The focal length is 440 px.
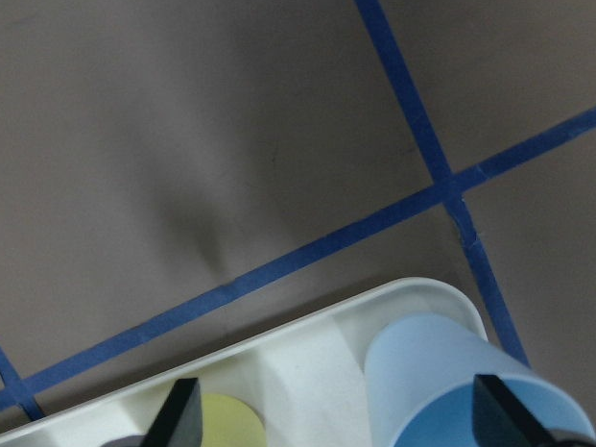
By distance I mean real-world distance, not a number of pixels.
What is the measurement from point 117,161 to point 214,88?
0.187 ft

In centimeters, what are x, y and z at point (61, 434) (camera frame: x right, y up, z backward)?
(-12.2, -10.9, -22.9)

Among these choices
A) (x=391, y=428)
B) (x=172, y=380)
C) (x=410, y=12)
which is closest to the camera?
(x=391, y=428)

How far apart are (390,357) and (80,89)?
186 mm

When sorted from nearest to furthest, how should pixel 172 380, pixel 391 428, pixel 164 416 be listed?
pixel 164 416, pixel 391 428, pixel 172 380

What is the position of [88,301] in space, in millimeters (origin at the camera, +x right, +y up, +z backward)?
(-104, -39, -220)

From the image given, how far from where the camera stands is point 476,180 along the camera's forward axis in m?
0.22

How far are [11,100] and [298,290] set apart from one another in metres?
0.16

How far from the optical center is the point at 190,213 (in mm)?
215

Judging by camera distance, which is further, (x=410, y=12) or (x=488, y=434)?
(x=410, y=12)

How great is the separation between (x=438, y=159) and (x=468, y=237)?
0.04 metres

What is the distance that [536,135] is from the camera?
217 millimetres

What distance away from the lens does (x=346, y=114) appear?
0.692ft

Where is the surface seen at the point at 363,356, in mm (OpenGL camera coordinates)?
(34, -69, -230)

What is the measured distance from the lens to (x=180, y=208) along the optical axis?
0.704 feet

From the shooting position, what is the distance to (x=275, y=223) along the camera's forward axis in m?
0.22

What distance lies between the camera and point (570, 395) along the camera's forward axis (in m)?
0.24

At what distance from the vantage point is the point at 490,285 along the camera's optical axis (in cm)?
22.9

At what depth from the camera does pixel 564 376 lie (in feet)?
0.79

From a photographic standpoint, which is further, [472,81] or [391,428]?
[472,81]

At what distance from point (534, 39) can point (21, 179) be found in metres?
0.25

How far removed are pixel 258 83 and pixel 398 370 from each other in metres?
0.14

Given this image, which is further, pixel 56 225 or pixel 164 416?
pixel 56 225
